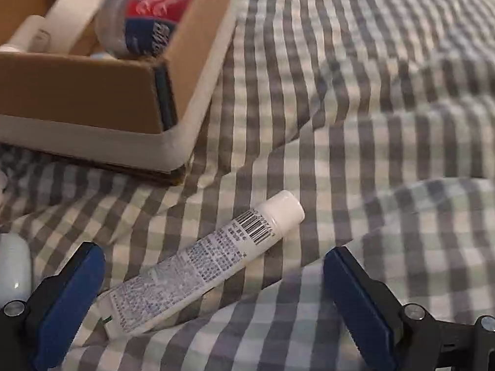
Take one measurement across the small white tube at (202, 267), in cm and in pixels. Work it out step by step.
Physical size ≈ 2.3 cm
Endpoints: (190, 246), (214, 287)
Size in pixels = √((214 − 190)² + (287 − 246)²) = 48 px
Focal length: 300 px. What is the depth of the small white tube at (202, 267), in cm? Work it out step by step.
Depth = focal length × physical size ÷ size in pixels = 300 × 2.3 ÷ 48 = 14.4 cm
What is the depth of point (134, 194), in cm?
18.7
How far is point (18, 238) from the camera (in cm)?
15.7
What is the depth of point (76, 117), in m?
0.133
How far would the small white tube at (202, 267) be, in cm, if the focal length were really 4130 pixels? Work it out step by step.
Depth = focal length × physical size ÷ size in pixels = 4130 × 2.3 ÷ 48 = 197.9 cm
